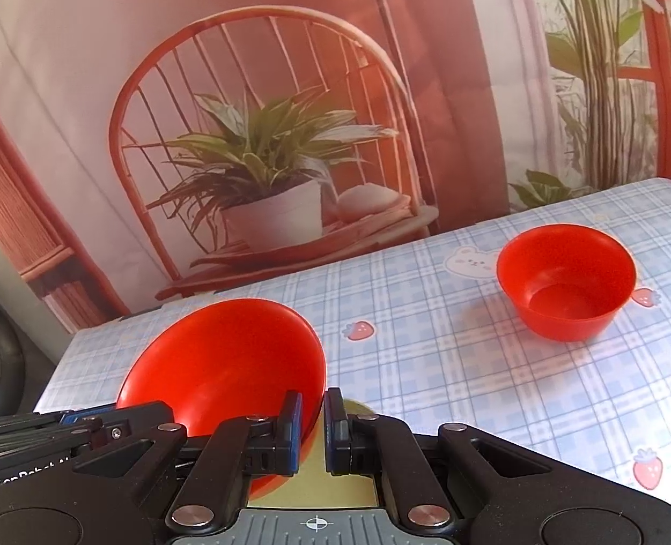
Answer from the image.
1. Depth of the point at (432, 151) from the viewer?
52.9 cm
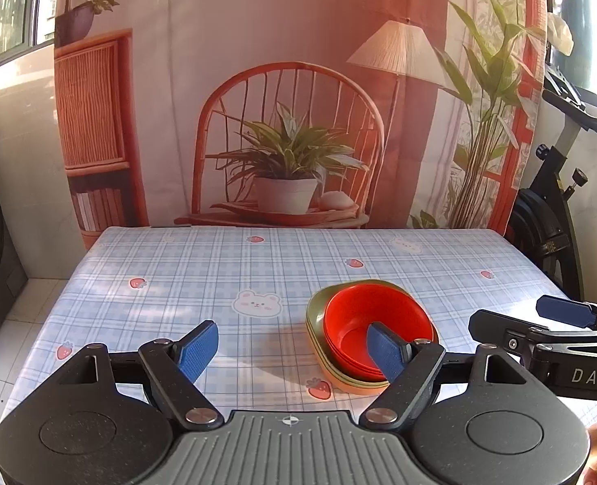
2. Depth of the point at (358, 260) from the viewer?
53.3 cm
